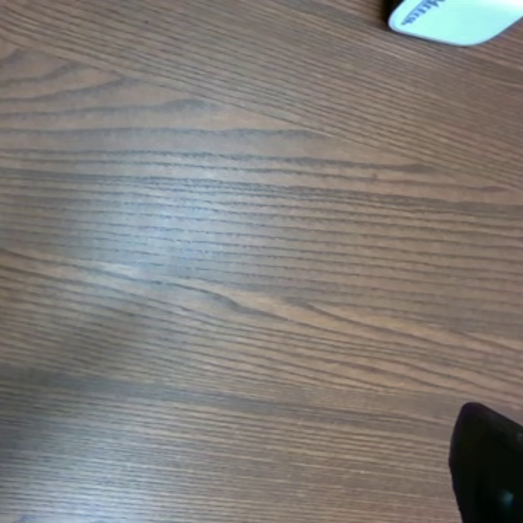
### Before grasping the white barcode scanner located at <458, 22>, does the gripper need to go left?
No.

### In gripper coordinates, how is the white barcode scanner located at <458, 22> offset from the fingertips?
Right: 18.4 centimeters, up: 7.9 centimeters, forward: 29.9 centimeters.

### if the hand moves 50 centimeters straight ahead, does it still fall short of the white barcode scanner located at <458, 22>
No.

